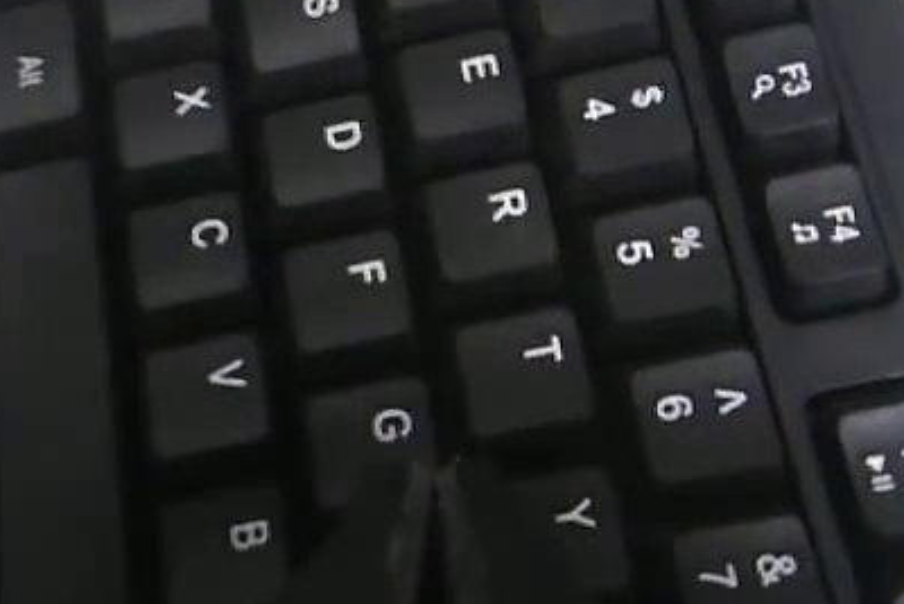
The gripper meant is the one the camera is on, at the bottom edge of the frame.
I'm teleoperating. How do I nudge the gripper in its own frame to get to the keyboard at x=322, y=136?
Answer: Left by 1.3 cm, up by 4.2 cm, forward by 3.8 cm.
